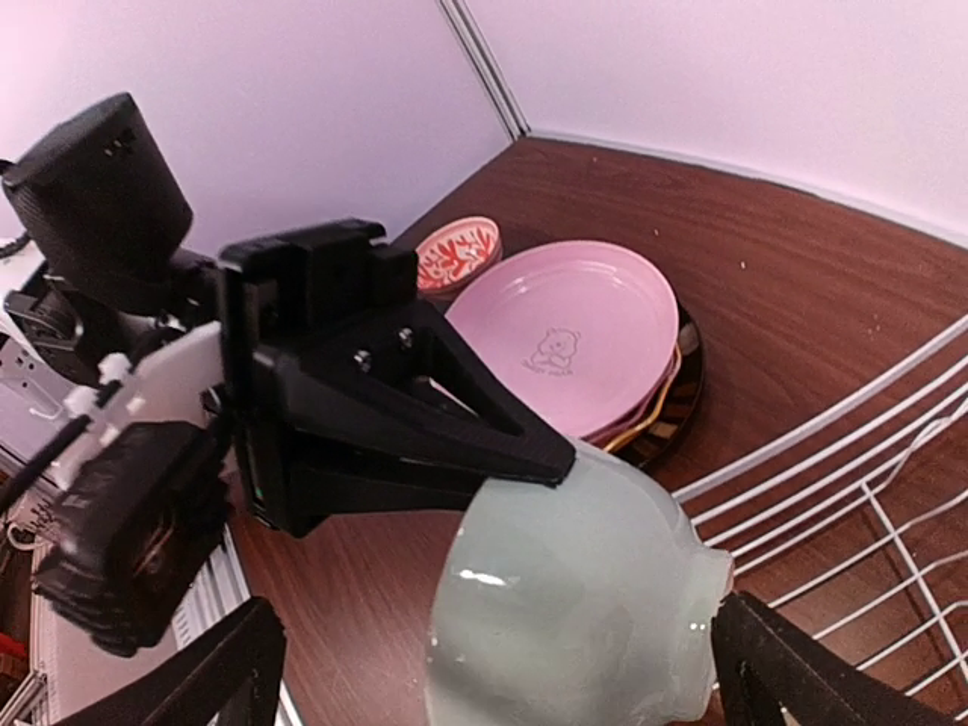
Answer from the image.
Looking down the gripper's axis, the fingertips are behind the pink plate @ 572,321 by 33.0 cm.
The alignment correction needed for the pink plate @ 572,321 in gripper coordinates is 6.3 cm to the right and 5.0 cm down.
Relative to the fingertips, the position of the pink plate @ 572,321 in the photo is higher.
